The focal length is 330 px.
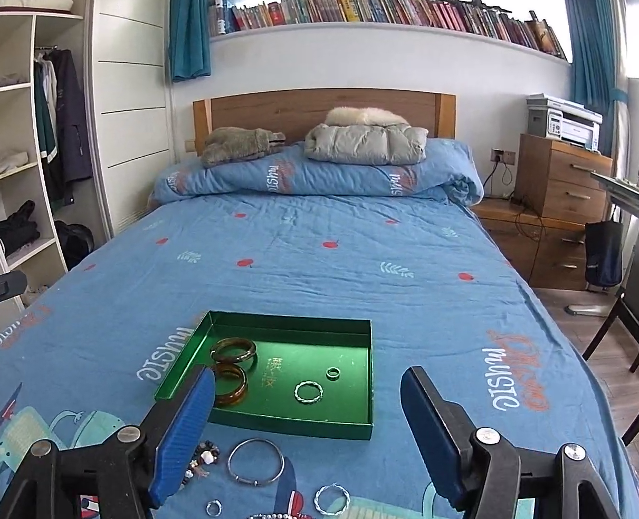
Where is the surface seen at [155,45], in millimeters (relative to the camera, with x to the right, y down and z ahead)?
(-1019, -1401, 1560)

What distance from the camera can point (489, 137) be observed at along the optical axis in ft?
5.493

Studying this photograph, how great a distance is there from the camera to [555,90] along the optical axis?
1.446 metres

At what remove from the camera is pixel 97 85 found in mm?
1184

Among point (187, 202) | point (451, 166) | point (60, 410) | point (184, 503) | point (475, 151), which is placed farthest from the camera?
point (475, 151)

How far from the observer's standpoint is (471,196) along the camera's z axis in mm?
1371

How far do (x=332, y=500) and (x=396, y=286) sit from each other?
0.508 m

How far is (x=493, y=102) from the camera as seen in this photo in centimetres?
158.1

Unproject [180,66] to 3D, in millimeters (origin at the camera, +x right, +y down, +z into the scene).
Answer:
(-836, -1213, 1625)

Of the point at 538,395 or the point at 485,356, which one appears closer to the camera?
the point at 538,395

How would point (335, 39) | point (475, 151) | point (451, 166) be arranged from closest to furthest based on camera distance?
point (451, 166) < point (335, 39) < point (475, 151)

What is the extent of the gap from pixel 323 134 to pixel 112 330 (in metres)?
1.170

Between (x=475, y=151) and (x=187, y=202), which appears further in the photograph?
(x=475, y=151)

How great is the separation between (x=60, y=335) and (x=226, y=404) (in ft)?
1.534

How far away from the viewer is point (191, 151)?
1.983 meters

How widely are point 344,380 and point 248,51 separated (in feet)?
6.390

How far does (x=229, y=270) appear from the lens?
797 millimetres

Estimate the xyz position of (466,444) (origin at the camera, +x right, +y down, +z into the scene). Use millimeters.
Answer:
(39, 47, 68)

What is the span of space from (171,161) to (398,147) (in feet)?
4.904

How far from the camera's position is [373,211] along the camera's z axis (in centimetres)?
123.9

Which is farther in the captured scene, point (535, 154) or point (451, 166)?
point (535, 154)

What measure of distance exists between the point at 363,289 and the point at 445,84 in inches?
60.64

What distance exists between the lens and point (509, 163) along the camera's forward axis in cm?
170.6
